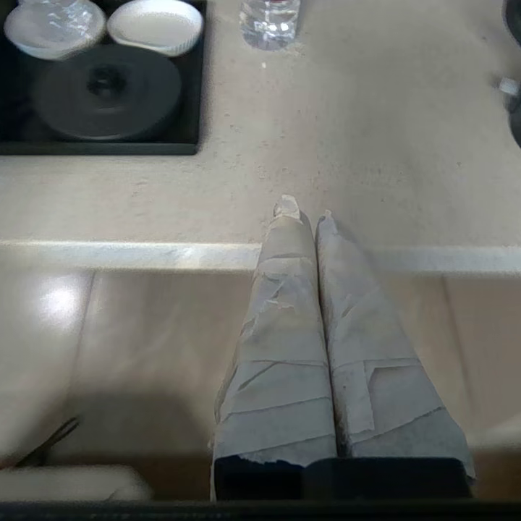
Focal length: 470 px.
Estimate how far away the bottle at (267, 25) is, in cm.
51.1
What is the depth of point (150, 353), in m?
1.210
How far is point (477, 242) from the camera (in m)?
0.384
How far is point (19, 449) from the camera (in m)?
1.111
